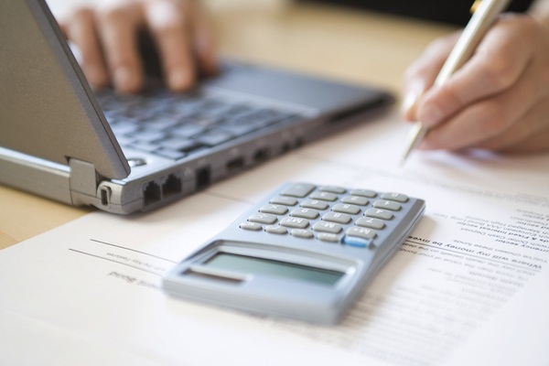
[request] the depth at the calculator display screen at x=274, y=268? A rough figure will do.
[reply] It's 44 cm away.
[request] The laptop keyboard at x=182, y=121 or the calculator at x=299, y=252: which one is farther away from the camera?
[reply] The laptop keyboard, by depth.
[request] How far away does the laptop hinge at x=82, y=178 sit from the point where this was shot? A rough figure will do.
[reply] I'd estimate 49 cm.
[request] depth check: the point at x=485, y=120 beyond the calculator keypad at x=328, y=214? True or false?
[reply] True.
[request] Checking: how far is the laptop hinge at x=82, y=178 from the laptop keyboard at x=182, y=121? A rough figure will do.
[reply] roughly 11 cm
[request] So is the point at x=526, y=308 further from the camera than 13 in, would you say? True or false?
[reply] True.
